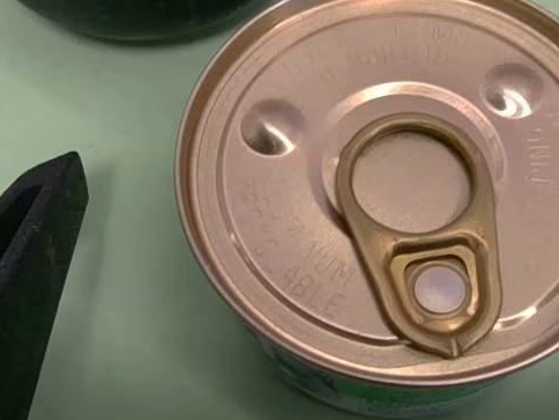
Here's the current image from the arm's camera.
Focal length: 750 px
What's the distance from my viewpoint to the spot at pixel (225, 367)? 5.2 inches
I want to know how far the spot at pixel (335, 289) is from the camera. 3.9 inches
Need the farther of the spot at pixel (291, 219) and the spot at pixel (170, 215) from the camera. The spot at pixel (170, 215)
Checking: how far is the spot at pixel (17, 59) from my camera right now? 6.3 inches
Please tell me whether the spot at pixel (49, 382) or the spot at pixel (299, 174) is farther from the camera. The spot at pixel (49, 382)
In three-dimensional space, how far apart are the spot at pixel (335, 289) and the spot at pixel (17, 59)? 3.9 inches
